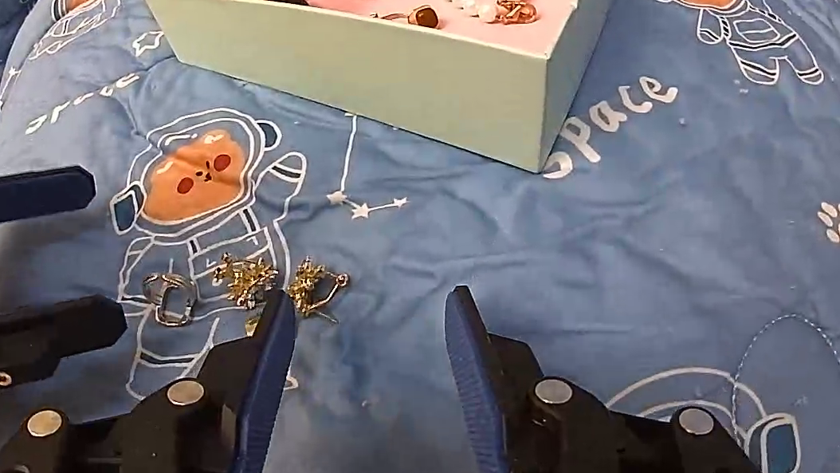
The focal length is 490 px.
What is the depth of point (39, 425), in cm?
6.0
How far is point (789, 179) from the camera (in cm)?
12.9
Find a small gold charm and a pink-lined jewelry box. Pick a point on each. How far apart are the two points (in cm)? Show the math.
Small gold charm: pixel (308, 275), depth ≈ 14.4 cm
Pink-lined jewelry box: pixel (485, 88), depth ≈ 14.0 cm
Difference in the image plane ≈ 7.6 cm
Depth difference = 14.4 − 14.0 = 0.4 cm
Straight-line distance = √(difference in the image plane² + depth difference²) = √(7.6² + 0.4²) = 7.6 cm
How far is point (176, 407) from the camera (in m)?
0.071
